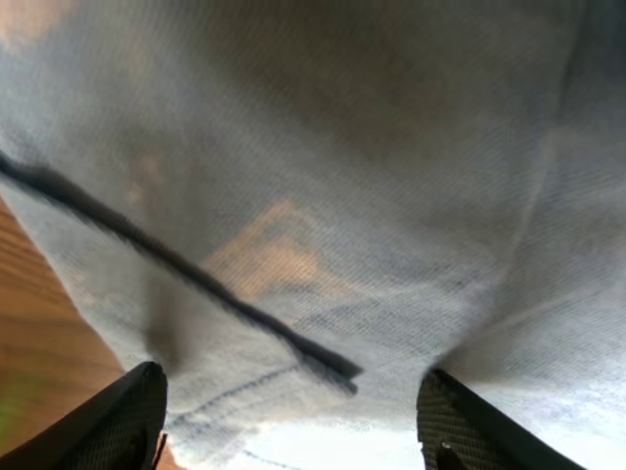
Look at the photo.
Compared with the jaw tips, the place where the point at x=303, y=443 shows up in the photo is lower.
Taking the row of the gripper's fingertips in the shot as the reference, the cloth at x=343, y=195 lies above it.
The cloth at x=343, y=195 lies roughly 49 millimetres from the fingertips.
